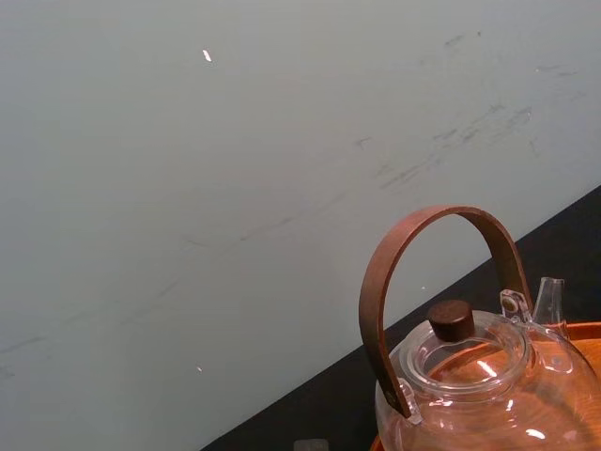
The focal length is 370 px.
The camera sees the spot at <106, 431> at a depth of 396 millimeters.
The spot at <430, 362> has a depth from the camera of 225 millimeters.
The distance from the camera to the spot at <266, 228> is 401 millimeters.
Looking through the camera, the spot at <326, 51> is about 385 millimeters away.
Taking depth into account, the spot at <144, 255> and the spot at <430, 362> are 285 millimeters apart.
Measured point to point, the spot at <266, 228> and the spot at <106, 431> are 278 millimeters apart.
Out of the spot at <492, 278> and the spot at <561, 161>, closest to the camera is the spot at <492, 278>.
